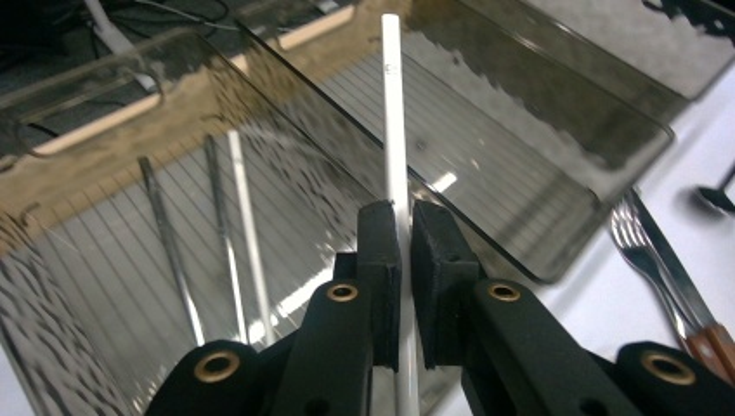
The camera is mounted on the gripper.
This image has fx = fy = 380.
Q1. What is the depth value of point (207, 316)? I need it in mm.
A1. 223

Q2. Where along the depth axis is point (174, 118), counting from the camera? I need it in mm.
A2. 277

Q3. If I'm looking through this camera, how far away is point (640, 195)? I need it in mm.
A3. 305

